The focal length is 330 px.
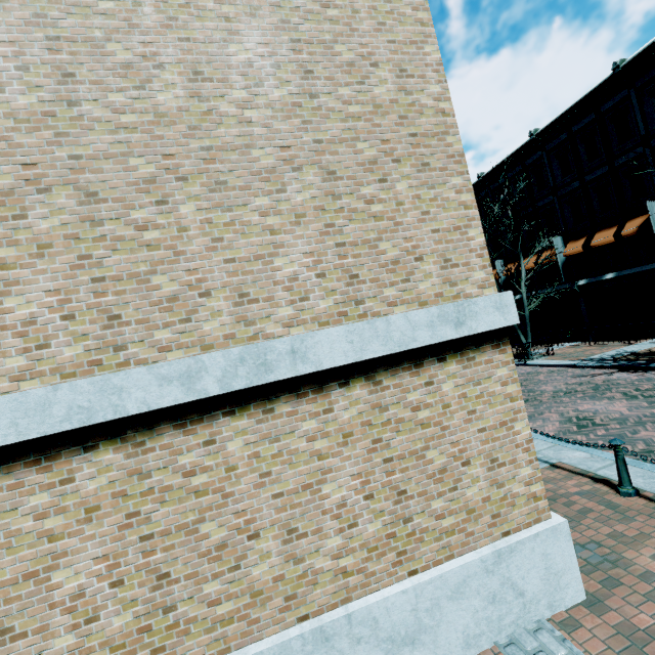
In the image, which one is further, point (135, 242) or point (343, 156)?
point (343, 156)

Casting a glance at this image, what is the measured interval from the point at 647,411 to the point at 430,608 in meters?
8.93

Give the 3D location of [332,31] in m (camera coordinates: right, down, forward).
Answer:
(0.05, -3.34, 3.70)

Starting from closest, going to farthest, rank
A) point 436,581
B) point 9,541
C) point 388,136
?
1. point 9,541
2. point 436,581
3. point 388,136

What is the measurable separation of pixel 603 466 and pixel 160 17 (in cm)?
935

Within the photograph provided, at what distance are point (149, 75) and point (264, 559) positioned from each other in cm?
477

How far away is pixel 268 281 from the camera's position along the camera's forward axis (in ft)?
10.8

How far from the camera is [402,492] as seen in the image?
340 cm

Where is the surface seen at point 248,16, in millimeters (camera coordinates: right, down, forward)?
(-845, -3308, 3488)

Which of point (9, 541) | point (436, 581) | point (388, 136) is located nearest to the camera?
point (9, 541)

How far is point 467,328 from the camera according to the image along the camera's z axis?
143 inches

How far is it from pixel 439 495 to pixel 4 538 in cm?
388

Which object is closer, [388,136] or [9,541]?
[9,541]

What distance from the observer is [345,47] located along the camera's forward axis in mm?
3715

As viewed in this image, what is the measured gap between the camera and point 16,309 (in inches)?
110

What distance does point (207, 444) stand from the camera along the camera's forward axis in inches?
119

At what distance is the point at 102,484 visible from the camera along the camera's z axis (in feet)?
9.23

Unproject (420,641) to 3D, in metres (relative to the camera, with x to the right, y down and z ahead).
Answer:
(0.90, 3.06, 3.19)

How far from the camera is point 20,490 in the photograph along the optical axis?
2.68 metres

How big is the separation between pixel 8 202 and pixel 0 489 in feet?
7.92

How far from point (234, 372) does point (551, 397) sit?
39.6 ft

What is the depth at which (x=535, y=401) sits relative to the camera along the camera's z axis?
1120cm

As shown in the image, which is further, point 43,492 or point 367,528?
point 367,528
